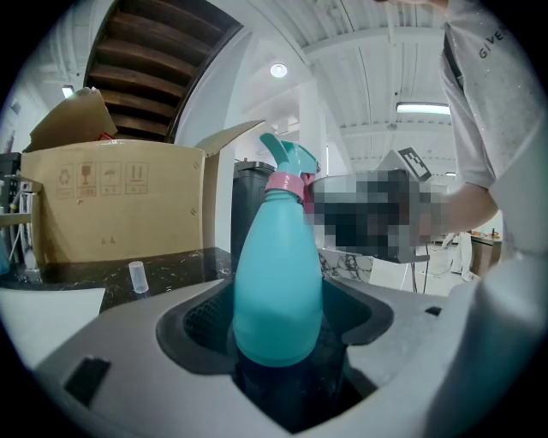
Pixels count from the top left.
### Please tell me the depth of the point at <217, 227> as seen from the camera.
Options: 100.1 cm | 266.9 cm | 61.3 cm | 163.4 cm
61.3 cm

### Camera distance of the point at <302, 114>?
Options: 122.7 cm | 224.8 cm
122.7 cm

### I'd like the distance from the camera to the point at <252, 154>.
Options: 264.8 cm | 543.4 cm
543.4 cm

